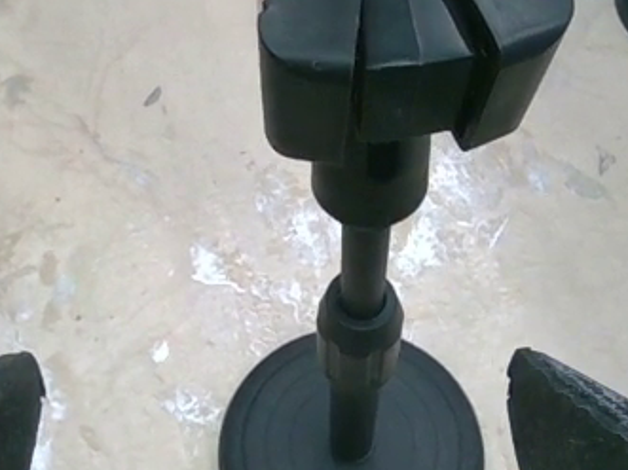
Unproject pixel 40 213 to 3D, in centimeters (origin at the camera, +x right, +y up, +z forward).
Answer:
(-13.8, 1.1, 41.1)

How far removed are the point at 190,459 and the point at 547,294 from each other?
0.179 meters

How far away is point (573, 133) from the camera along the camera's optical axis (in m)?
0.432

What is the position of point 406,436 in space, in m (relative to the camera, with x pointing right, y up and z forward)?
(0.037, -0.083, 0.335)

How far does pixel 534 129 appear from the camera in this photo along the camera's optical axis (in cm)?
43.4

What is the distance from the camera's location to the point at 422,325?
14.88 inches

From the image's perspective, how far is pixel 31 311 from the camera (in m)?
0.383

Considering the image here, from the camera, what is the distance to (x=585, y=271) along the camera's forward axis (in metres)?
0.391

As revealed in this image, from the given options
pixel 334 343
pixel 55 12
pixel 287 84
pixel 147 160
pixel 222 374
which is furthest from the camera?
pixel 55 12

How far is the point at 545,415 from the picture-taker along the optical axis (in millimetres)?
130

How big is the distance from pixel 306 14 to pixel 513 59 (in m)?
0.026

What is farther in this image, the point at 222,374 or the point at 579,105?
the point at 579,105

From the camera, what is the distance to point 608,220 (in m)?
0.406

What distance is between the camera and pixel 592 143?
429mm

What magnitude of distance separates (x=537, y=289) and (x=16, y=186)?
0.867 feet

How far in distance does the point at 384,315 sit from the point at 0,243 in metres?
0.256

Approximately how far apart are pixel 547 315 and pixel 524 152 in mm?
92

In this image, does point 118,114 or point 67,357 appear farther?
point 118,114

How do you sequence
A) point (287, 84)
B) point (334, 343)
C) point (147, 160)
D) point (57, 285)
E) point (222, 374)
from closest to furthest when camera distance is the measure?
point (287, 84)
point (334, 343)
point (222, 374)
point (57, 285)
point (147, 160)

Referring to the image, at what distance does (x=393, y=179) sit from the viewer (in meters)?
0.154

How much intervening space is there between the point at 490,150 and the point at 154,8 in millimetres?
211

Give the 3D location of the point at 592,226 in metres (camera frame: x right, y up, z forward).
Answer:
(0.134, 0.004, 0.404)

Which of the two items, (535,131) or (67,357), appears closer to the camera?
(67,357)
